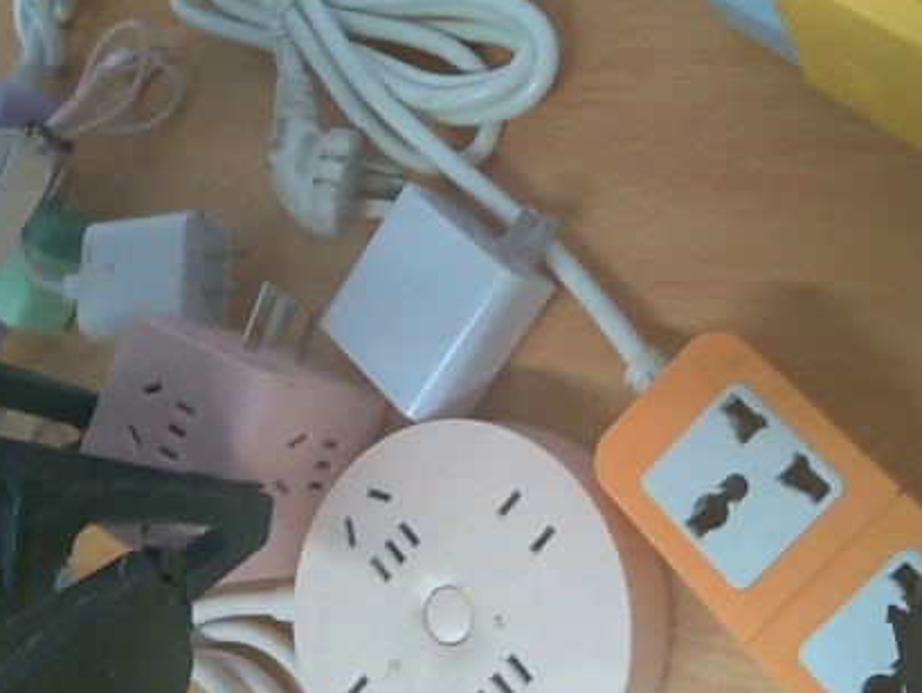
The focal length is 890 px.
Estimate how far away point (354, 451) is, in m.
0.26
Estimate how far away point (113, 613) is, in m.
0.08
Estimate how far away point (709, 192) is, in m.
0.24
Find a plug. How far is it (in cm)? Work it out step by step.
Position in the image: (439, 300)
Edges: (368, 248), (518, 343)
Apparent span = √((518 − 368)² + (343 − 248)²) = 178 px
True span ≈ 5.1 cm
Distance = focal length × true span ÷ apparent span = 890 × 5.1 ÷ 178 = 25.5 cm
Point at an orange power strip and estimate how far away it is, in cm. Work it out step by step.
Position in the image: (794, 536)
Edges: (745, 647), (909, 497)
Apparent span = √((909 − 745)² + (647 − 497)²) = 222 px
True span ≈ 4.7 cm
Distance = focal length × true span ÷ apparent span = 890 × 4.7 ÷ 222 = 18.8 cm
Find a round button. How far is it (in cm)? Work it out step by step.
Position in the image: (448, 608)
Edges: (448, 586), (448, 644)
Apparent span = 644 − 586 = 58 px
True span ≈ 1.4 cm
Distance = focal length × true span ÷ apparent span = 890 × 1.4 ÷ 58 = 21.5 cm
